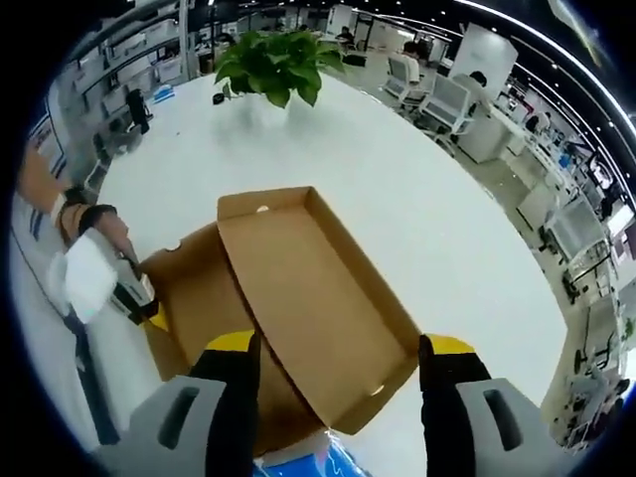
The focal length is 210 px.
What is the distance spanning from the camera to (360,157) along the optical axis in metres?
0.513

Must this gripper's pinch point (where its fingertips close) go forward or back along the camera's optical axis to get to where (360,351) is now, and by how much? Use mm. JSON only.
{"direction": "forward", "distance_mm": 102}

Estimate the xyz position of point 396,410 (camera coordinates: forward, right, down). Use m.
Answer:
(0.233, 0.098, 0.259)

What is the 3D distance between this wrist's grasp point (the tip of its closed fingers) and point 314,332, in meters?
0.111

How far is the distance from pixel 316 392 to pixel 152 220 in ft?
1.531

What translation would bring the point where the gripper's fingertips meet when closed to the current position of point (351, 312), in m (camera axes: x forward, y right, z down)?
(0.132, 0.014, 0.035)

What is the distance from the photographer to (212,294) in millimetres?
286

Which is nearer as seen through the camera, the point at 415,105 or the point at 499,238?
the point at 499,238

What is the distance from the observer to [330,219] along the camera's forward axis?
30.8 cm

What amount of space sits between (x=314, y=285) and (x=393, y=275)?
0.157m

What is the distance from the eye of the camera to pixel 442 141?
2.030 meters

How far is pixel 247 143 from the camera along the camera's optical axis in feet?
1.627

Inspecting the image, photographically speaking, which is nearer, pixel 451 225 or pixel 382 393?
pixel 382 393

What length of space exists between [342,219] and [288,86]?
14.31 inches

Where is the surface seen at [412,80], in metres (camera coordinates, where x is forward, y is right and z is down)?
(1.654, 0.881, -1.757)

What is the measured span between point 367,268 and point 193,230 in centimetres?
33.0

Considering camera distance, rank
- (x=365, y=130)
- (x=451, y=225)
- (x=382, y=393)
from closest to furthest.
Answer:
(x=382, y=393)
(x=451, y=225)
(x=365, y=130)

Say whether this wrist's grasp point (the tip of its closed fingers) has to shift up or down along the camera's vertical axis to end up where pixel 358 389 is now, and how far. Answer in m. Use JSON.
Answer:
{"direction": "down", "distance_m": 0.112}

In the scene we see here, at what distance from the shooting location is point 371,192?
450 mm

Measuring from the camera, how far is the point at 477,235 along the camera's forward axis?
43.7 centimetres

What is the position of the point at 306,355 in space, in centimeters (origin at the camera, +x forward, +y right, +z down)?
(20.1, -2.7, 12.1)

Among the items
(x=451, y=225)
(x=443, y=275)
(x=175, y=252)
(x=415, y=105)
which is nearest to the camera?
(x=175, y=252)

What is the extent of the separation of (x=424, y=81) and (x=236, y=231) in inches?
113.43

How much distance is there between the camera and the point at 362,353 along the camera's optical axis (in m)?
0.229

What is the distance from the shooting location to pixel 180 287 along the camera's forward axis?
0.273m

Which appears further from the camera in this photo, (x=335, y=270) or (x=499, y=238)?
(x=499, y=238)

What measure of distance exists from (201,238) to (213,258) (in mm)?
50
